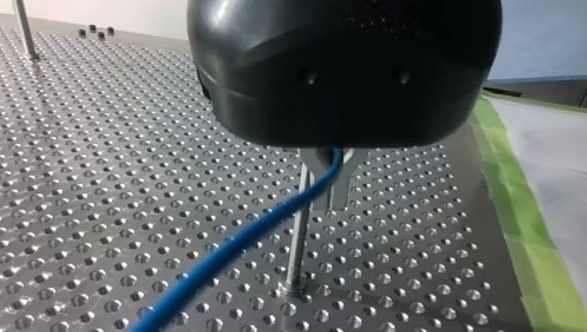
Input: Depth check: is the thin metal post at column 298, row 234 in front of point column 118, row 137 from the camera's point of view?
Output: Yes.
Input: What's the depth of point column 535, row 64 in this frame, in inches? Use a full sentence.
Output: Point column 535, row 64 has a depth from the camera of 25.3 inches.
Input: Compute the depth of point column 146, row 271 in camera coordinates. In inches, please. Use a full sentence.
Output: The distance from the camera to point column 146, row 271 is 10.7 inches.
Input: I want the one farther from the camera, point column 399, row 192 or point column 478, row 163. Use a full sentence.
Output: In this photo, of point column 399, row 192 and point column 478, row 163, the more distant one is point column 478, row 163.
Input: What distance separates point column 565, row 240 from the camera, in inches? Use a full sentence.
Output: The camera is separated from point column 565, row 240 by 13.7 inches.
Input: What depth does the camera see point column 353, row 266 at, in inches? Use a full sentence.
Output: Point column 353, row 266 is at a depth of 11.5 inches.
